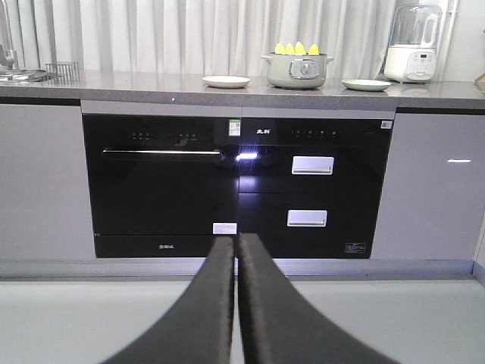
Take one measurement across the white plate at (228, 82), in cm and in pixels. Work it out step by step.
Physical size ≈ 17.9 cm
Opposite edges: (203, 82), (248, 82)
Size in pixels = 248 − 203 = 45 px
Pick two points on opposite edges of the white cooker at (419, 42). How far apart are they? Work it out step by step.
Physical size ≈ 22.9 cm
Opposite edges: (390, 39), (437, 45)
Size in pixels = √((437 − 390)² + (45 − 39)²) = 47 px
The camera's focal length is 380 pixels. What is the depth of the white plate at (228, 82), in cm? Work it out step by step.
Depth = focal length × physical size / size in pixels = 380 × 17.9 / 45 = 151.2 cm
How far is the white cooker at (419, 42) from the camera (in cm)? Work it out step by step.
Depth = focal length × physical size / size in pixels = 380 × 22.9 / 47 = 185.1 cm
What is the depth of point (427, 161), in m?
1.51
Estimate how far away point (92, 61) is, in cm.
192.3
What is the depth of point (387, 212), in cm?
157.6
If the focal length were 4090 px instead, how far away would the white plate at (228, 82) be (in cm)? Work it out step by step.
Depth = focal length × physical size / size in pixels = 4090 × 17.9 / 45 = 1626.9 cm
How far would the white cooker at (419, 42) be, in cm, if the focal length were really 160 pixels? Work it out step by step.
Depth = focal length × physical size / size in pixels = 160 × 22.9 / 47 = 78.0 cm
